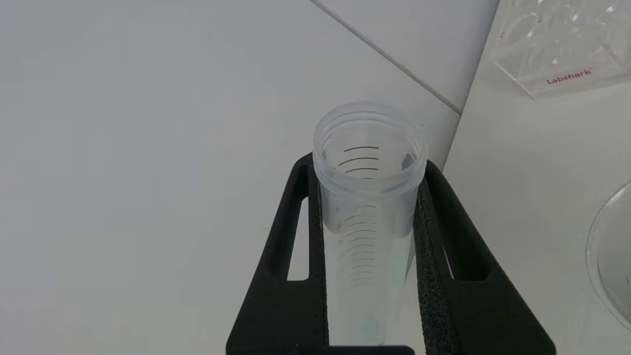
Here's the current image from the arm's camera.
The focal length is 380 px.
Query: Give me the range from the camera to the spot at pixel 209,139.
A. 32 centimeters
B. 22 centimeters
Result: A
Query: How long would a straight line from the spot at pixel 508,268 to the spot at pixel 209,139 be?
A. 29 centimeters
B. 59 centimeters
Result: A
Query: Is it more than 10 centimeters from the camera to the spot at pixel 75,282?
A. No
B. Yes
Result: B
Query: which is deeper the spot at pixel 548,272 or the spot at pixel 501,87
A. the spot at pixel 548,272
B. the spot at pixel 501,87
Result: B
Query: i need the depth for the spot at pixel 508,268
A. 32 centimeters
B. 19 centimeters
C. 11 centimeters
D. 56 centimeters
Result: A
